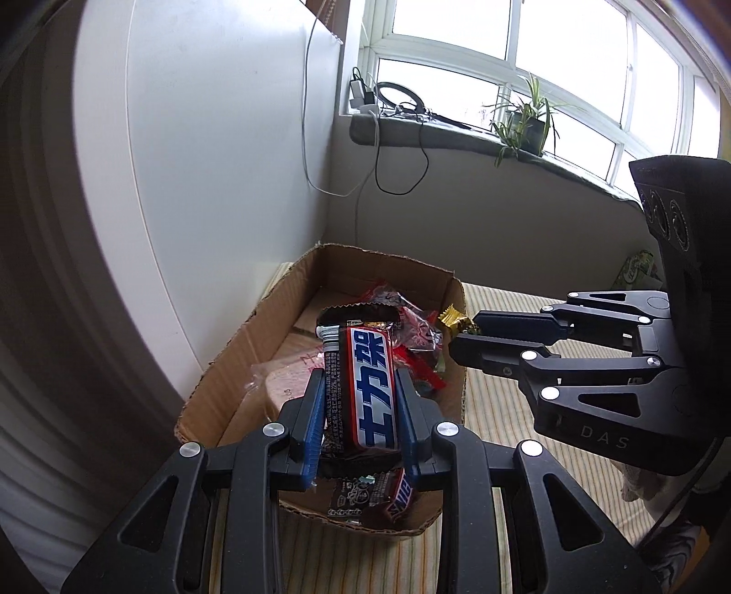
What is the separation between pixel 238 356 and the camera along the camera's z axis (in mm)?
204

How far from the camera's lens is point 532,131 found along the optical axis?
53.4 cm

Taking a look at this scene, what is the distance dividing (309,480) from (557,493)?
0.225 ft

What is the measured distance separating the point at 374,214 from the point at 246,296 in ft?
1.664

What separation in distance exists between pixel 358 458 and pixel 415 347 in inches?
5.35

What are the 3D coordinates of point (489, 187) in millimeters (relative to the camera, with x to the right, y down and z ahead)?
(337, -304, 636)

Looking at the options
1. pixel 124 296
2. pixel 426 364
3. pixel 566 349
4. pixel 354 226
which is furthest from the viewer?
pixel 354 226

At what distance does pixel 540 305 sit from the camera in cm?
37.3

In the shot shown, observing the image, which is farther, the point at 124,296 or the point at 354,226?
the point at 354,226

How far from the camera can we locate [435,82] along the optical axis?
1024 mm

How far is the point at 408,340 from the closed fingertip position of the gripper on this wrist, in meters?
0.107

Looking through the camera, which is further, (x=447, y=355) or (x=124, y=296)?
(x=447, y=355)

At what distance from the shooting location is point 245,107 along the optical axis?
199 mm

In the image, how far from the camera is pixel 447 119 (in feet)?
3.335

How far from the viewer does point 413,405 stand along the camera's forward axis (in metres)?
0.091

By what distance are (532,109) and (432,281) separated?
646mm

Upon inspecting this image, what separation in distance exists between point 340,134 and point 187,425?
26.53 inches

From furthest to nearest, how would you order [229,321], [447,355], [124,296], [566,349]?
[566,349]
[229,321]
[447,355]
[124,296]

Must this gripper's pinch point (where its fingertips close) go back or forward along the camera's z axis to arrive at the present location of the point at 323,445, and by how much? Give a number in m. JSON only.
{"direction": "back", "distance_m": 0.036}

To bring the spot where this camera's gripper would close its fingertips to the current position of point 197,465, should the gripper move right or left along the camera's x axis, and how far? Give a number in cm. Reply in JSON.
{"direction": "left", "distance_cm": 4.4}

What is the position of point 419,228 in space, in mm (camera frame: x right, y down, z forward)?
(161, -203, 731)

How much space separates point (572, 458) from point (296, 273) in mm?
344

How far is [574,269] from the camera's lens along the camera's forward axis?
745 millimetres

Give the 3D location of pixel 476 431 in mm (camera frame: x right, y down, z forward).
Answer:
(104, 114, 218)

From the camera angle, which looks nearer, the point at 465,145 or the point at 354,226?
the point at 465,145

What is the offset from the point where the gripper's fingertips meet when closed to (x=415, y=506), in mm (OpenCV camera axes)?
(37, 100, 19)

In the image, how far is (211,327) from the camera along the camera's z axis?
223 millimetres
